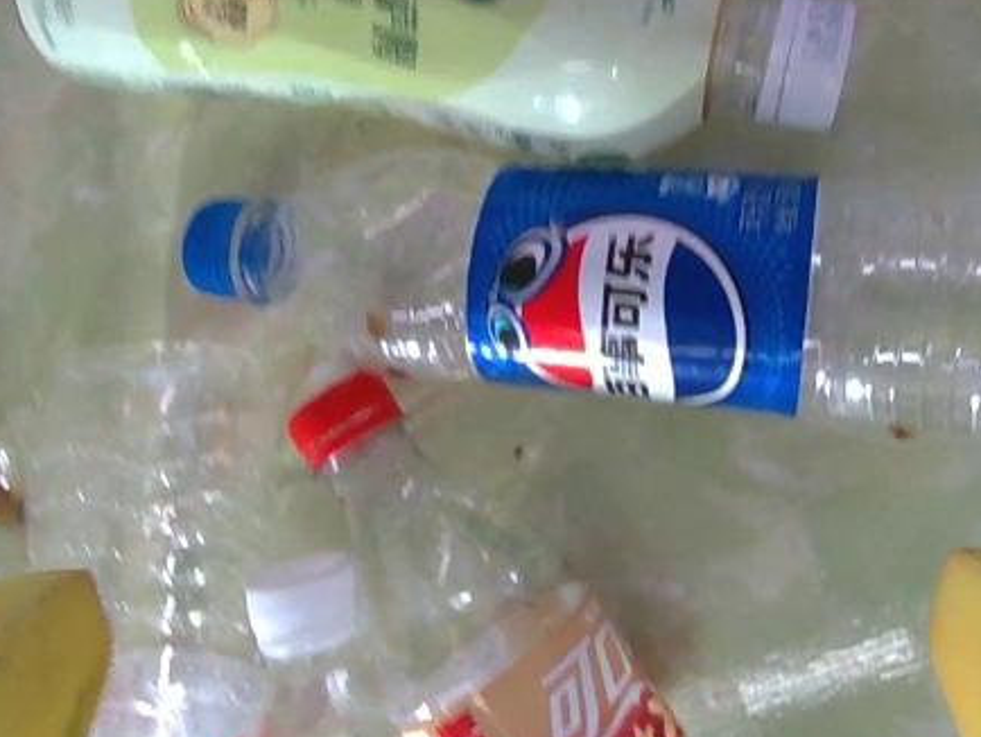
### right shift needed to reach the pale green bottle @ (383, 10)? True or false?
false

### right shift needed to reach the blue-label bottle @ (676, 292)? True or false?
true

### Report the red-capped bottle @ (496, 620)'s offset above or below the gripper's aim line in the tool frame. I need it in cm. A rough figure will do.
11cm down

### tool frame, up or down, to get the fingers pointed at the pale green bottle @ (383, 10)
up

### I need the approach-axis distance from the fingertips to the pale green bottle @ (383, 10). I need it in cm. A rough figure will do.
14cm

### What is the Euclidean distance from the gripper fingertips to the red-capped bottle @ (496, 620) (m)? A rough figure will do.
0.14m

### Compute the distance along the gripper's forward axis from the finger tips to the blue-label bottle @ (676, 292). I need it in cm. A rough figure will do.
10cm

